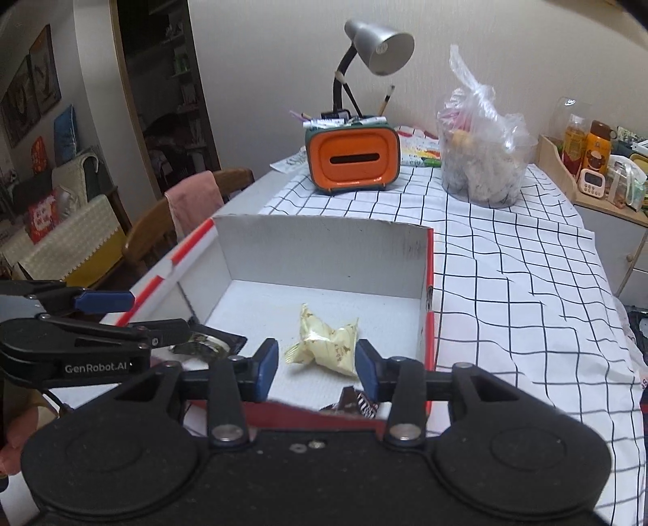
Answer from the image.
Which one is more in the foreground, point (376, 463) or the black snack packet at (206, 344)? Point (376, 463).
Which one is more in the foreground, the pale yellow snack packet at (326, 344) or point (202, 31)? The pale yellow snack packet at (326, 344).
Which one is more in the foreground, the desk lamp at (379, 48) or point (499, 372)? Point (499, 372).
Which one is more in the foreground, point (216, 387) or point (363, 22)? Point (216, 387).
